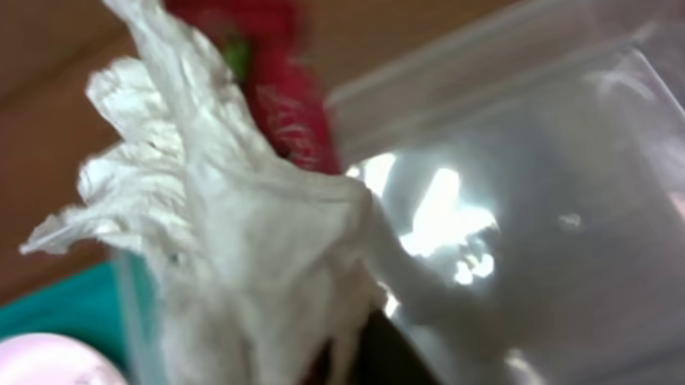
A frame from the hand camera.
approach-axis distance from the gripper tips to the teal tray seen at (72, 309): 0.181 metres
lateral move to align with the teal tray: Left 0.181 metres
